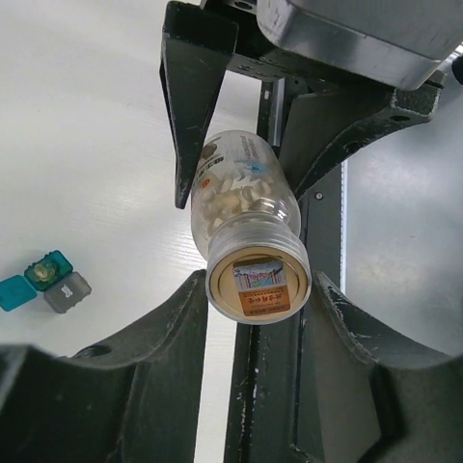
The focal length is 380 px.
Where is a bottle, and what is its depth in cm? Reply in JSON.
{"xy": [246, 216], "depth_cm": 15.7}
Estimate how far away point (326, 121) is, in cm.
17.5
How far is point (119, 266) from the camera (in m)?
0.43
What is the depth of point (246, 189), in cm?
16.5
